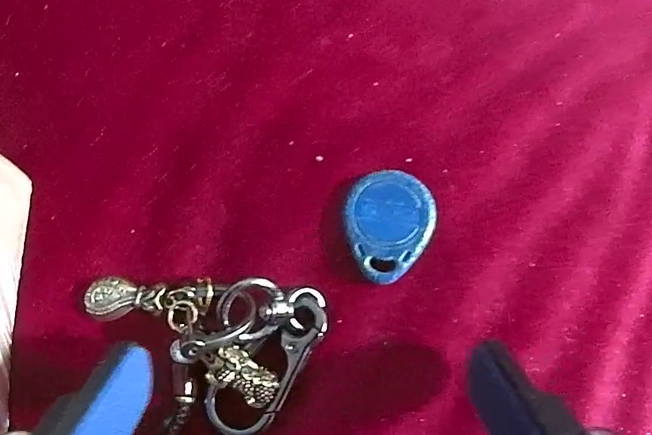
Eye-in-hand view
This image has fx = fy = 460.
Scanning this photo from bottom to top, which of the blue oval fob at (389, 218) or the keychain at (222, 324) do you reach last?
the blue oval fob
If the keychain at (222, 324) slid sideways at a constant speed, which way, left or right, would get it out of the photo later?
right
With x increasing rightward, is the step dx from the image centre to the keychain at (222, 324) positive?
no
